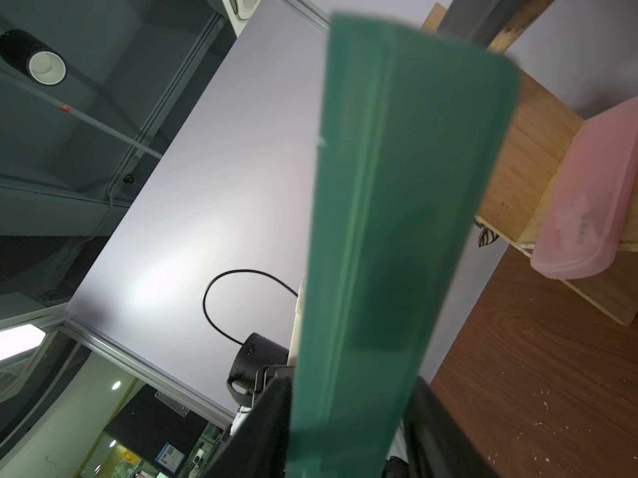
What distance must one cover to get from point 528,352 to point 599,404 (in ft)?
0.493

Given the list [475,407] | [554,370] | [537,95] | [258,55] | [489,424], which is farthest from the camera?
[258,55]

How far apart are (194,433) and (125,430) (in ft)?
0.600

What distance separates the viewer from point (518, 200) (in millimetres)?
358

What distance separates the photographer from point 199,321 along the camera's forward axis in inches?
30.17

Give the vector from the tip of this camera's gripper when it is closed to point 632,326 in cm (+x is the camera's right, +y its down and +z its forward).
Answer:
(45.4, 6.9, 26.5)

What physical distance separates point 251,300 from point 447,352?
0.580 meters

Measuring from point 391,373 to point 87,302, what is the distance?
97.2cm

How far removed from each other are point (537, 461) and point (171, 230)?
898 millimetres

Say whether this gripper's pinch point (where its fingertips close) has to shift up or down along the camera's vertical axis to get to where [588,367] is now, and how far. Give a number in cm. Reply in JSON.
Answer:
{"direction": "down", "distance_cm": 13.7}

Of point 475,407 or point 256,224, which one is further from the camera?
point 256,224

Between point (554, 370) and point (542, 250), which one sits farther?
point (554, 370)

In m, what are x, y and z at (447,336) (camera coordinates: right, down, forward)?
(0.372, 0.263, 0.746)

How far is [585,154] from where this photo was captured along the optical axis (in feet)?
0.959

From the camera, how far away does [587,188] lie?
26.3 cm

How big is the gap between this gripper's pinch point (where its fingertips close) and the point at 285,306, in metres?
0.685

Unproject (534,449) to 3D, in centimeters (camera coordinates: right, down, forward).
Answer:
(34.4, 31.5, 40.0)

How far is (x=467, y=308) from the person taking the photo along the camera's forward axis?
2.416 feet

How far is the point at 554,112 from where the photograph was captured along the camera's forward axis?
1.164 feet

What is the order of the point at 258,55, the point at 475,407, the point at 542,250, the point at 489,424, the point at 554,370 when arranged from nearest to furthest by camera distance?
the point at 542,250, the point at 554,370, the point at 489,424, the point at 475,407, the point at 258,55

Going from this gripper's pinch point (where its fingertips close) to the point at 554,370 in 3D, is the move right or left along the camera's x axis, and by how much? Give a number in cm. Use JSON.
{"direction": "right", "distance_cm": 40.0}

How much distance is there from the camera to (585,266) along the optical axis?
0.768ft

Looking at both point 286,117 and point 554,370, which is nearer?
point 554,370

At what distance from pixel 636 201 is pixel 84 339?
1076 millimetres

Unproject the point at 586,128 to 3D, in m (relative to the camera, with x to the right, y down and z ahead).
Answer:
(0.336, -0.130, 0.314)

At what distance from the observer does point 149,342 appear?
76.9 centimetres

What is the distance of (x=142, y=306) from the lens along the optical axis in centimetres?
76.8
